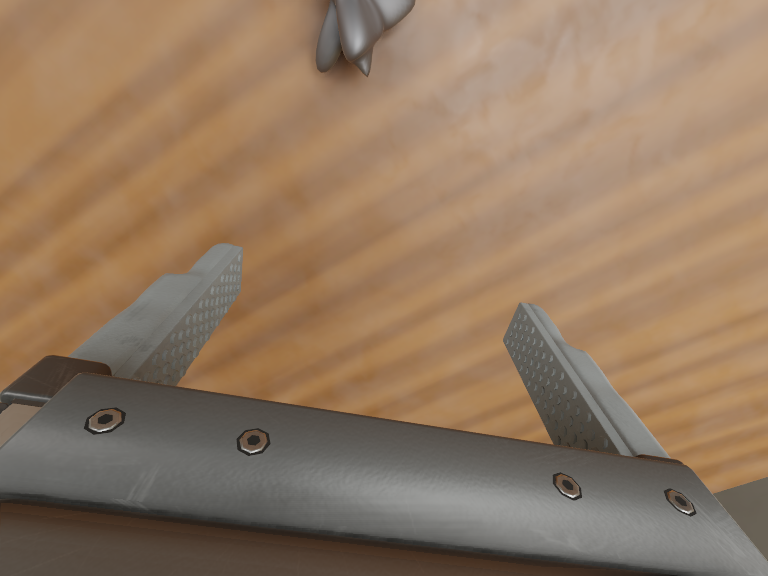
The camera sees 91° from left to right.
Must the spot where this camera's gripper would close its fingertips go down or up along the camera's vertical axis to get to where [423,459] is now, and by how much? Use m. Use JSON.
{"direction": "down", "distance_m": 0.024}

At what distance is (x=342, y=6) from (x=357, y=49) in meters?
0.03

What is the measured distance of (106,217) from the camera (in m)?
0.34

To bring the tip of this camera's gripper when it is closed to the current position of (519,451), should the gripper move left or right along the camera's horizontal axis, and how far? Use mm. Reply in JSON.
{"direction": "right", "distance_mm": 24}

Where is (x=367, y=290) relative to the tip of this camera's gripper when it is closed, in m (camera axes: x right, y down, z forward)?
(-0.015, -0.001, 0.220)

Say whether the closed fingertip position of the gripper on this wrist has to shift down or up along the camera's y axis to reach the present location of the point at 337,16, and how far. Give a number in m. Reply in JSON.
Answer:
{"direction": "up", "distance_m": 0.174}

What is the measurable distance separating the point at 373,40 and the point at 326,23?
0.124 ft

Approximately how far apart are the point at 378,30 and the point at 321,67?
2.00 inches

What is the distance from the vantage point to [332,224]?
34.1cm

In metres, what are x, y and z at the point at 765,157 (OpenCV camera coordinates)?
(0.315, -0.108, 0.311)

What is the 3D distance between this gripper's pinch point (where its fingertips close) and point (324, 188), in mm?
202

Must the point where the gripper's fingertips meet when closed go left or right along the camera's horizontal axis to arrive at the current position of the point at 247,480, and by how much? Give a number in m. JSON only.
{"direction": "left", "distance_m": 0.017}

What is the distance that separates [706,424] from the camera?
453 millimetres

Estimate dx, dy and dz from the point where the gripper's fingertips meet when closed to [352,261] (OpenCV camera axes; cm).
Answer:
(-2.9, -2.9, 20.5)

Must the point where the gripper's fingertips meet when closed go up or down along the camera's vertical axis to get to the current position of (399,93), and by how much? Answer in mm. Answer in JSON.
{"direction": "up", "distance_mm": 154}

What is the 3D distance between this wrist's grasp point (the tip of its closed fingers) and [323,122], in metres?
0.21

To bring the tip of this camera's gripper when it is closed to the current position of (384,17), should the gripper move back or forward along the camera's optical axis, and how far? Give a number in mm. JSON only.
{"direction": "forward", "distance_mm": 95}

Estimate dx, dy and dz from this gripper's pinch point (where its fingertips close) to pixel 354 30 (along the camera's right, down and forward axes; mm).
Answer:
(-17, -163, 80)

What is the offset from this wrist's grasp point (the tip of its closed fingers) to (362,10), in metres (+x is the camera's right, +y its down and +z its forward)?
(-0.013, -0.177, 0.082)

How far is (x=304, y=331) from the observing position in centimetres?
39.6
